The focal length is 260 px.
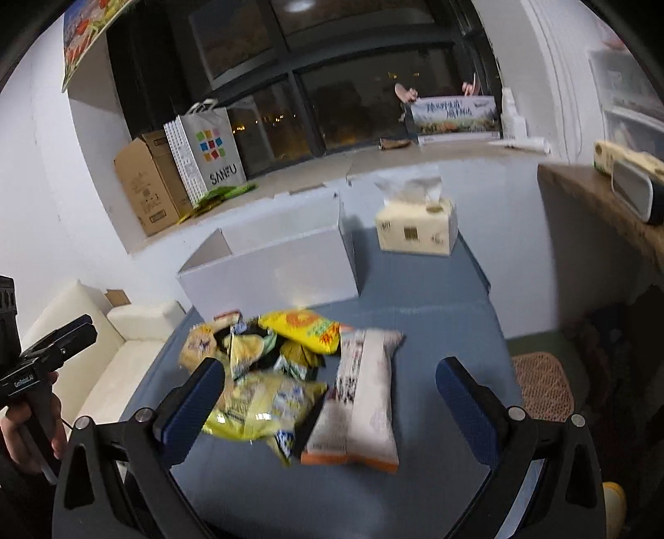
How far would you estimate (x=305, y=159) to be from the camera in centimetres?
102.6

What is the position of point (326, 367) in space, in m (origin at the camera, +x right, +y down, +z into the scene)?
(0.000, 0.096, 0.296)

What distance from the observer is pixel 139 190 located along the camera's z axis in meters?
0.759

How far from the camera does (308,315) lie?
1.121 feet

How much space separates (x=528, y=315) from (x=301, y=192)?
30.56 inches

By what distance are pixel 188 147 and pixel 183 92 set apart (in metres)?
0.758

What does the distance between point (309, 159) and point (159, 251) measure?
2.384ft

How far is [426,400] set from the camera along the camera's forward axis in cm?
22.3

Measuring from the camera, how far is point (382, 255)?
1.514ft

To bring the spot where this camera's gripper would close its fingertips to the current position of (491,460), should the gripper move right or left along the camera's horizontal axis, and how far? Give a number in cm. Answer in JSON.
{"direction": "right", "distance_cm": 4.9}

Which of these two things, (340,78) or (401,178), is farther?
(340,78)

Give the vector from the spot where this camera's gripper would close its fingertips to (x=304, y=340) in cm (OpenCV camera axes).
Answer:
(-2.8, 2.8, 17.2)

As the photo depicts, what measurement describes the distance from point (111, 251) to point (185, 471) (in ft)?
3.474

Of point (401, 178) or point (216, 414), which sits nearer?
point (216, 414)

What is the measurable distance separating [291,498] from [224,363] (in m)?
0.205

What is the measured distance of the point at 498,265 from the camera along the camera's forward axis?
22.15 inches

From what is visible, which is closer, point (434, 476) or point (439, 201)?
point (434, 476)

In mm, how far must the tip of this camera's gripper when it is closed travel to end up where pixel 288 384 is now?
128

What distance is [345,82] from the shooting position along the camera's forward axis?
31.00 inches

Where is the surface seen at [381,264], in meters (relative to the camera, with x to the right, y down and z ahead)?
(0.095, -0.040, 0.439)

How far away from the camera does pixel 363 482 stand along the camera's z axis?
174 millimetres

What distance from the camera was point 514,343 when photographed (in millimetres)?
708

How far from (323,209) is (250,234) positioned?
17.2cm

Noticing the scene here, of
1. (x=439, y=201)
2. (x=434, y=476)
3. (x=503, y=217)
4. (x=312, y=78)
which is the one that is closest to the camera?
(x=434, y=476)

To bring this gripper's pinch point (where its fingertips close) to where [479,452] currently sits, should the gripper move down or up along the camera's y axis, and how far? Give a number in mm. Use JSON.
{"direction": "down", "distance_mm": 18}

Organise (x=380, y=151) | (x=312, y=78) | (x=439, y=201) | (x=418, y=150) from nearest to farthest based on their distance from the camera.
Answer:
(x=439, y=201)
(x=418, y=150)
(x=380, y=151)
(x=312, y=78)

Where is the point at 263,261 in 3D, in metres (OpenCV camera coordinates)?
(-0.090, -0.036, 0.352)
